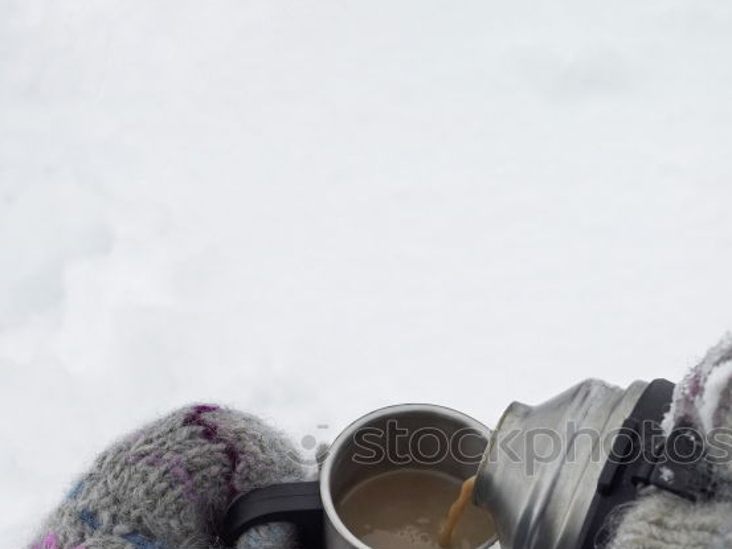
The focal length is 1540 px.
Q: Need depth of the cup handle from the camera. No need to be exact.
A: 616 millimeters
